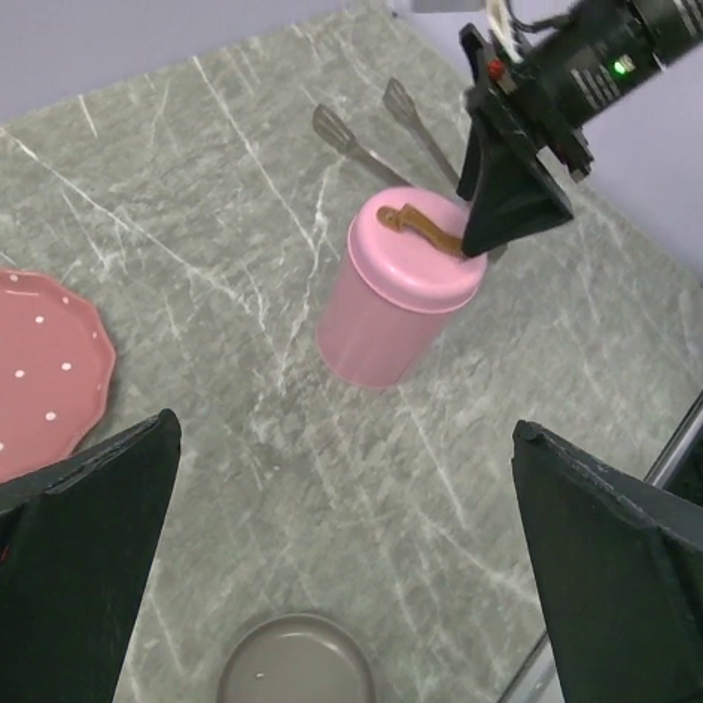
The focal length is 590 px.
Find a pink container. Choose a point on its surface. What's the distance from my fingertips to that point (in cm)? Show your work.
Where the fingertips would meet: pixel (344, 430), depth ≈ 14.9 cm
Pink container: pixel (401, 289), depth ≈ 41.7 cm
Forward = object depth - fingertip depth = 41.7 - 14.9 = 26.8 cm
Right of the fingertips ≈ 3.0 cm
Down from the fingertips ≈ -6.9 cm
Distance = √(forward² + right² + down²) = √(26.8² + 3.0² + (-6.9)²) = 27.8 cm
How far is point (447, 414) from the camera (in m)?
0.565
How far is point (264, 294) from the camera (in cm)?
57.0
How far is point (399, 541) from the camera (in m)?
0.493
